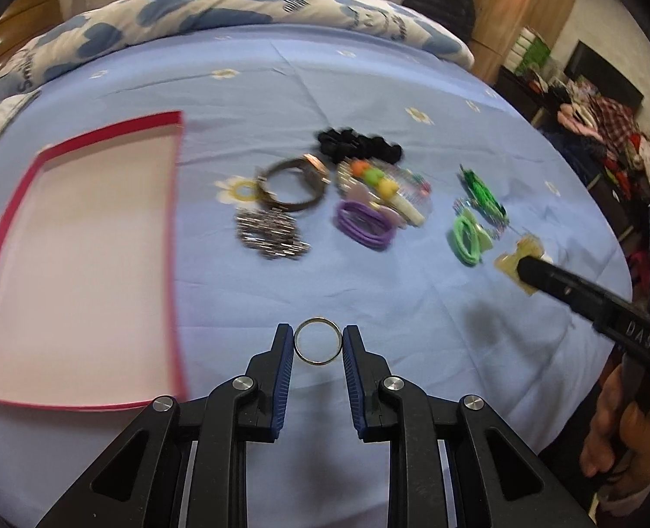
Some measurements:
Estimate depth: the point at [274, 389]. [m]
0.078m
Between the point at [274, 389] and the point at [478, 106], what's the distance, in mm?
791mm
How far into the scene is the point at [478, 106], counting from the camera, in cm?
54.6cm
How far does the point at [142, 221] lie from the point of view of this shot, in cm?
17.4cm
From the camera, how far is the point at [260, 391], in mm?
77mm
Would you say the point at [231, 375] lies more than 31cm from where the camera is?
no
